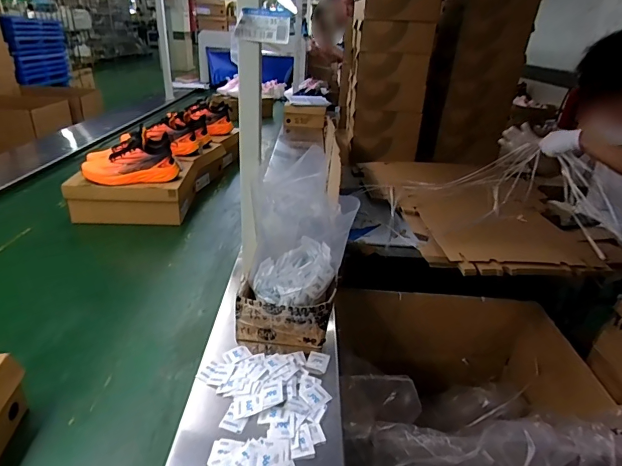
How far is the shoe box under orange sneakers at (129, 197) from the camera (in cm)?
124.0
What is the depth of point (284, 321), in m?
0.719
